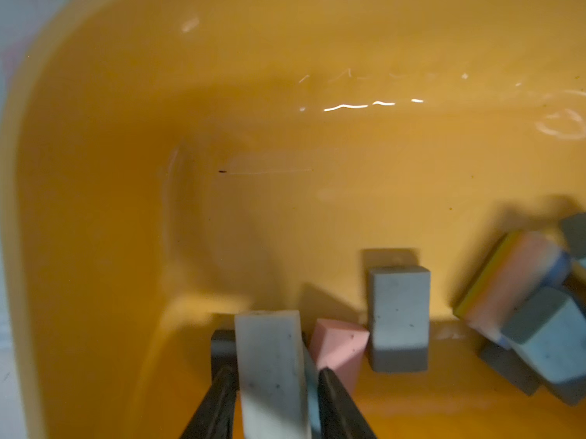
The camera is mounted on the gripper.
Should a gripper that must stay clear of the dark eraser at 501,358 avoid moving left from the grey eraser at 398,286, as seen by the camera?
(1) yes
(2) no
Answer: 2
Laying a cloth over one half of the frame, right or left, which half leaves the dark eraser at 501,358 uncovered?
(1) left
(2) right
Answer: 1
